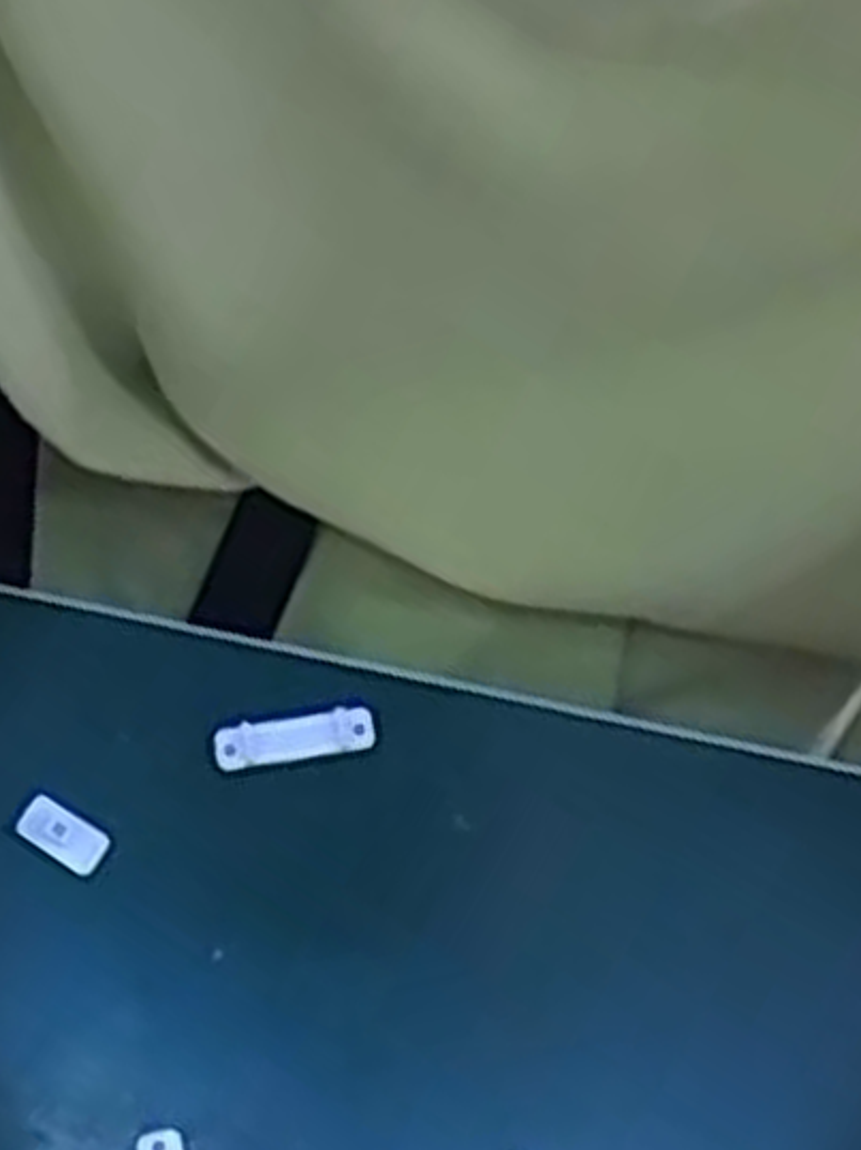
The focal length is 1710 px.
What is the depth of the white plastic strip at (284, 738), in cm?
40.3
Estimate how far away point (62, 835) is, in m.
0.390
